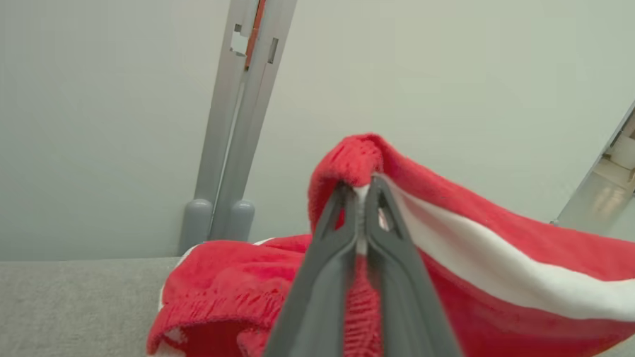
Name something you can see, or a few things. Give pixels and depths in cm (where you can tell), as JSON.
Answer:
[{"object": "metal post", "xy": [244, 104], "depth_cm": 49.8}, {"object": "garment", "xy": [216, 301]}]

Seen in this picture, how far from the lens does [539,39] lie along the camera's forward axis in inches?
24.37

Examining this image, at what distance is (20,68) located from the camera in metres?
0.39

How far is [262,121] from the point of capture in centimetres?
51.9

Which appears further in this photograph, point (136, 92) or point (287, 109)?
point (287, 109)

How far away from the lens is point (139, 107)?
45.5 centimetres

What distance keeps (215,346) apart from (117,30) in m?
0.38

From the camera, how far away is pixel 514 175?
0.80 m

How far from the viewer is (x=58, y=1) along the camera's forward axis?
0.37 meters

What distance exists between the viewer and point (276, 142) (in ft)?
1.79

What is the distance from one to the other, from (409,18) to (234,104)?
0.29 m

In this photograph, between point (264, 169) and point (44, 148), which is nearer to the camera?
point (44, 148)

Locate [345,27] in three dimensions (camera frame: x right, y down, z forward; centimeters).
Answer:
(4.0, -21.6, 48.8)

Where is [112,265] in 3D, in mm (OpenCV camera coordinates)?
(-135, 57, 240)

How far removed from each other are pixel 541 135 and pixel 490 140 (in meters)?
0.17

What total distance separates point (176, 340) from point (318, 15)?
0.42 metres

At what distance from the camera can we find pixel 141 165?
49.2 cm

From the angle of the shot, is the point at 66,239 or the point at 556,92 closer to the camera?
the point at 66,239
